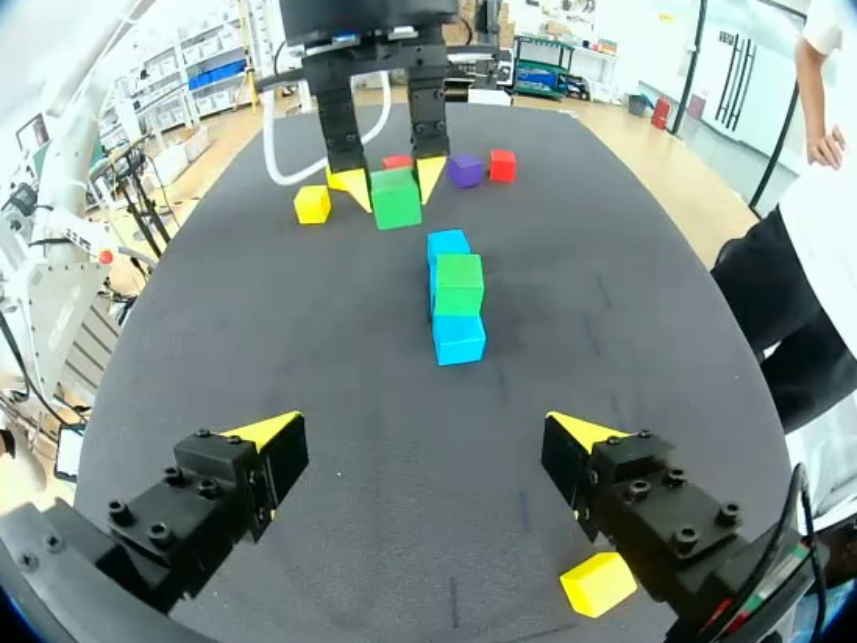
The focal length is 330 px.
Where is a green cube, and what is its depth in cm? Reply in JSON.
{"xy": [397, 203], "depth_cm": 20.9}
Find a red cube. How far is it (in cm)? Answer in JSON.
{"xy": [504, 161], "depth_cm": 37.4}
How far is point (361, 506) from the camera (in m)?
0.167
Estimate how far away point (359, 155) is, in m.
0.182
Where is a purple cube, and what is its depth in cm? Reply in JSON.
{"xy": [465, 169], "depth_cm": 36.2}
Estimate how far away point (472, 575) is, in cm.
14.0
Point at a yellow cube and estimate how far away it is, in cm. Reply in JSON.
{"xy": [312, 205], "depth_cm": 31.8}
